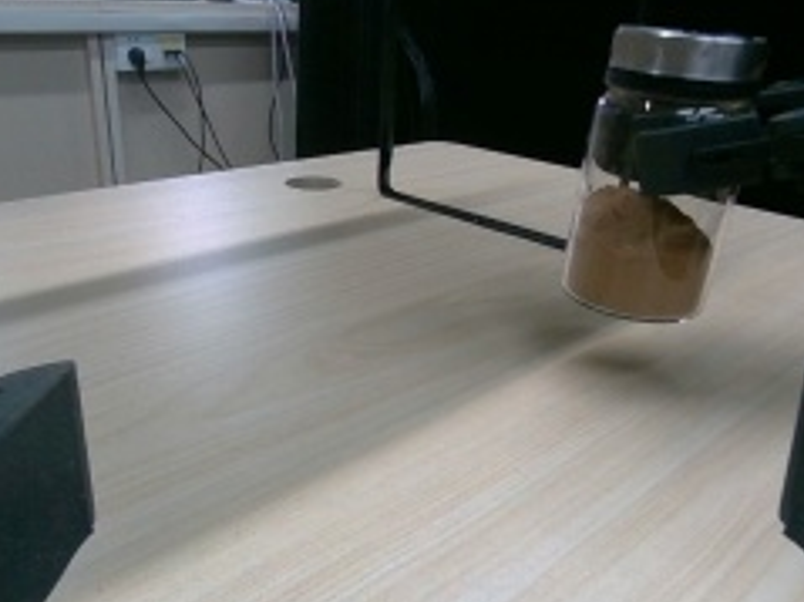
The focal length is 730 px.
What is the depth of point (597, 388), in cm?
31.3
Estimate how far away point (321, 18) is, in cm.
156.4
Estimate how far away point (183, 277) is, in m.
0.413
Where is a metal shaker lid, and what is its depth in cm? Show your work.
Pixel: (650, 52)
Edge pixels: (614, 47), (765, 63)
Apparent size = √((765 − 614)² + (63 − 47)²) = 152 px
Physical size ≈ 5.2 cm
Distance from the camera = focal length × physical size ÷ apparent size = 730 × 5.2 ÷ 152 = 25.0 cm
